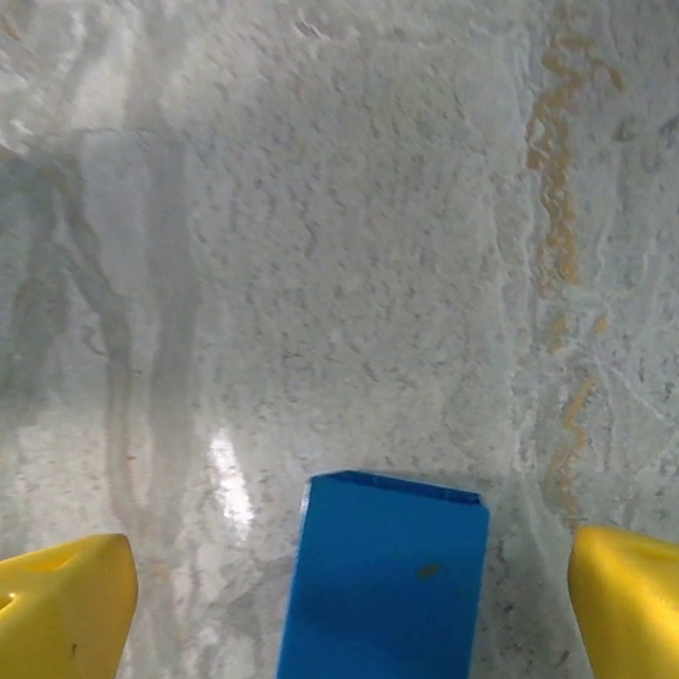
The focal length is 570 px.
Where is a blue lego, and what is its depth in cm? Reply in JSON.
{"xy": [384, 583], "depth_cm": 9.4}
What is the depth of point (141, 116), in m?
0.157
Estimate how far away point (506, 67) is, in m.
0.140
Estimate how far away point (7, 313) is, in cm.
15.4
